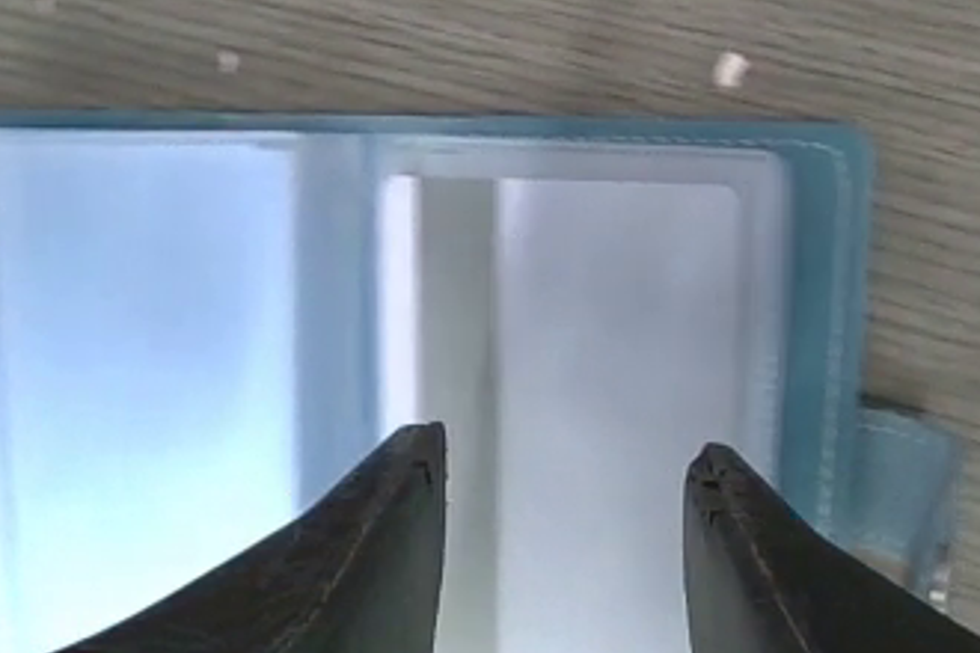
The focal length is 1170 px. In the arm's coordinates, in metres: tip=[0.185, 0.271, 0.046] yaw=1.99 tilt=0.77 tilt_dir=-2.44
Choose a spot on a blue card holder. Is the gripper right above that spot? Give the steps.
Blue card holder: pixel (191, 307)
Going straight down, the gripper lands at: (606, 425)
Offset right in the picture: about -0.064 m
Offset up in the picture: about 0.016 m
Picture right, in the arm's axes = (cos(yaw), sin(yaw)) = (cos(1.99), sin(1.99)) = (-0.407, 0.913)
Picture up, in the arm's axes = (-sin(yaw), cos(yaw)) = (-0.913, -0.407)
Move = offset right * picture right + offset up * picture up = -0.064 * (-0.407, 0.913) + 0.016 * (-0.913, -0.407) = (0.011, -0.065) m
Target = tip + move = (0.185, 0.271) + (0.011, -0.065) = (0.196, 0.206) m
Length of the move = sqrt(0.011^2 + (-0.065)^2) = 0.066 m
Lined up (within 0.02 m)? 0.066 >= 0.02, so no
